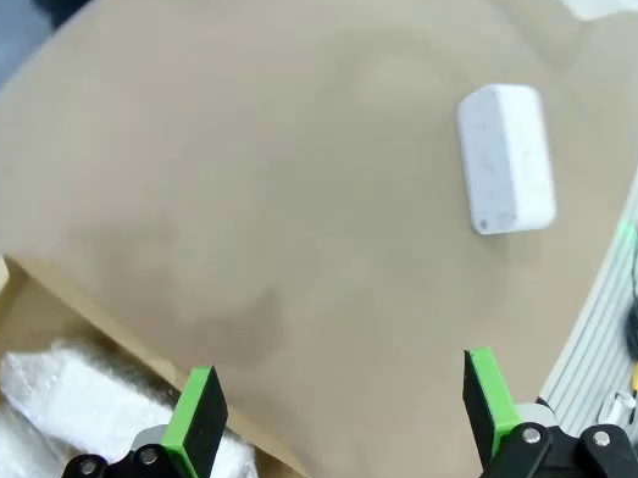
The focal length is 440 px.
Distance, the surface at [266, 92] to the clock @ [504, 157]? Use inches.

The direct distance between the surface at [266, 92] and the clock @ [504, 157] works out to 8.4 in.

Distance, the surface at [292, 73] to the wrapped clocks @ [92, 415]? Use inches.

The direct distance between the surface at [292, 73] and the wrapped clocks @ [92, 415] works out to 12.1 in.

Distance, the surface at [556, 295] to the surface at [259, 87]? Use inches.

The direct distance between the surface at [556, 295] and the surface at [259, 87] works out to 15.2 in.

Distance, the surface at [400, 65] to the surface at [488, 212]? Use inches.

The direct distance between the surface at [400, 65] and the surface at [488, 212] works out to 6.5 in.

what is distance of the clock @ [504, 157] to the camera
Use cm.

Relative to the camera, the clock @ [504, 157] sits at a depth of 36.1 cm.

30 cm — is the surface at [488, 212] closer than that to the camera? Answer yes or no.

No.

